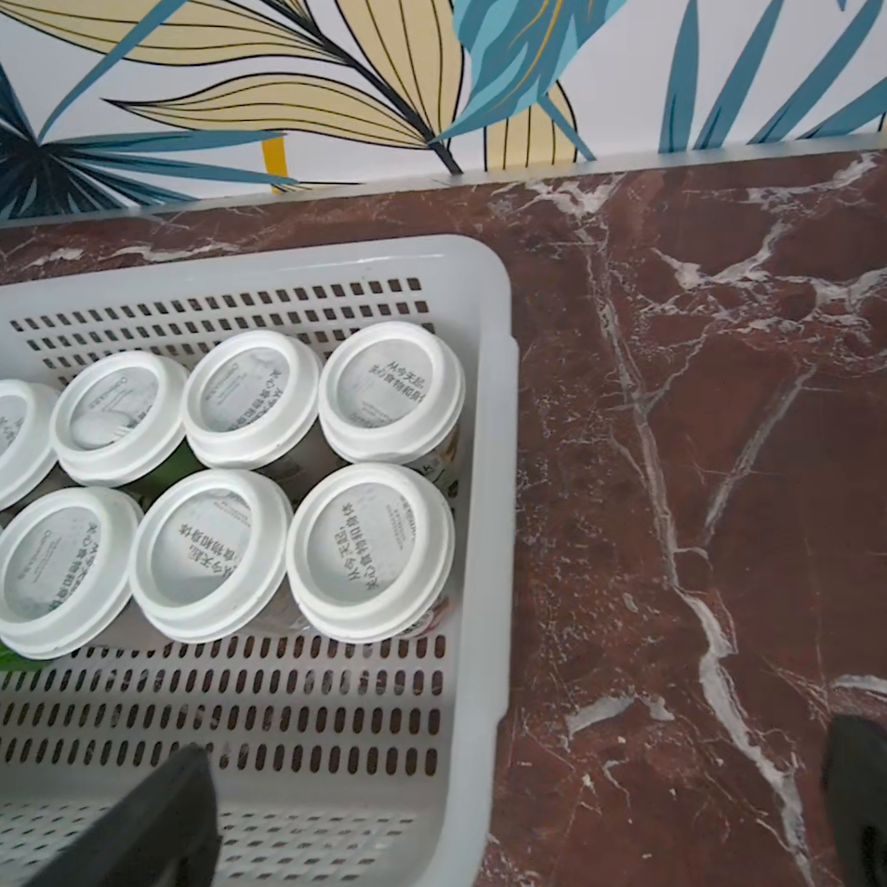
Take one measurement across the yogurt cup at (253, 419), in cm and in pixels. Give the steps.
Real size: about 6.2 cm
Edges: (186, 435), (317, 405)
Size in the image = sqrt((317 - 186)^2 + (435 - 405)^2) = 134 px
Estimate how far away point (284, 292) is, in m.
0.334
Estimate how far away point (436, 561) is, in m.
0.258
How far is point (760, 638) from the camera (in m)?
0.296
